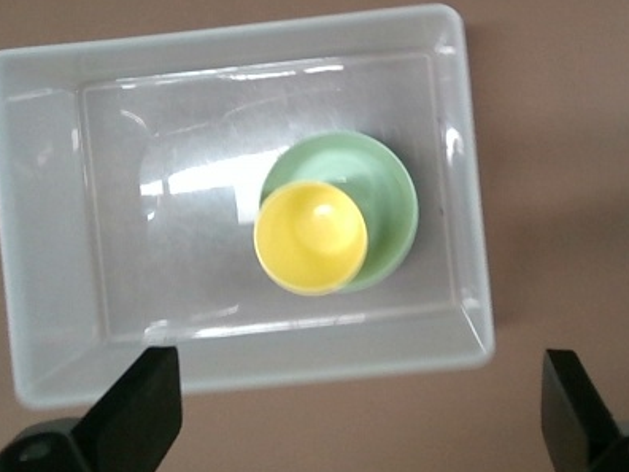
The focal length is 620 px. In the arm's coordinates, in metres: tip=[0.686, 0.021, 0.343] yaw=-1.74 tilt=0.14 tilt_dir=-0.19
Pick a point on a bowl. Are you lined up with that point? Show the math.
Bowl: pixel (382, 183)
Going straight down, the gripper lands at: (387, 257)
Gap right in the picture ≈ -0.003 m
Gap up in the picture ≈ 0.054 m
Picture right, in the arm's axes = (cos(yaw), sin(yaw)) = (cos(-1.74), sin(-1.74)) = (-0.168, -0.986)
Picture up, in the arm's axes = (-sin(yaw), cos(yaw)) = (0.986, -0.168)
Move = gap right · picture right + gap up · picture up = -0.003 · (-0.168, -0.986) + 0.054 · (0.986, -0.168) = (0.054, -0.006) m
Goal = tip + move = (0.686, 0.021) + (0.054, -0.006) = (0.740, 0.015) m
Length of the move = √(0.054² + (-0.006)²) = 0.054 m
Lined up (within 0.02 m)? 0.054 ≥ 0.02, so no
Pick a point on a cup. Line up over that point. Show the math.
Cup: pixel (312, 237)
Going straight down, the gripper lands at: (387, 257)
Gap right in the picture ≈ -0.052 m
Gap up in the picture ≈ 0.018 m
Picture right, in the arm's axes = (cos(yaw), sin(yaw)) = (cos(-1.74), sin(-1.74)) = (-0.168, -0.986)
Picture up, in the arm's axes = (-sin(yaw), cos(yaw)) = (0.986, -0.168)
Move = gap right · picture right + gap up · picture up = -0.052 · (-0.168, -0.986) + 0.018 · (0.986, -0.168) = (0.026, 0.048) m
Goal = tip + move = (0.686, 0.021) + (0.026, 0.048) = (0.712, 0.069) m
Length of the move = √(0.026² + 0.048²) = 0.055 m
Lined up before moving (within 0.02 m)? 0.055 ≥ 0.02, so no
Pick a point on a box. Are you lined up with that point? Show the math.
Box: pixel (3, 228)
Going straight down, the gripper lands at: (387, 257)
Gap right in the picture ≈ -0.267 m
Gap up in the picture ≈ 0.029 m
Picture right, in the arm's axes = (cos(yaw), sin(yaw)) = (cos(-1.74), sin(-1.74)) = (-0.168, -0.986)
Picture up, in the arm's axes = (-sin(yaw), cos(yaw)) = (0.986, -0.168)
Move = gap right · picture right + gap up · picture up = -0.267 · (-0.168, -0.986) + 0.029 · (0.986, -0.168) = (0.073, 0.258) m
Goal = tip + move = (0.686, 0.021) + (0.073, 0.258) = (0.759, 0.279) m
Length of the move = √(0.073² + 0.258²) = 0.268 m
Lined up (within 0.02 m)? 0.268 ≥ 0.02, so no
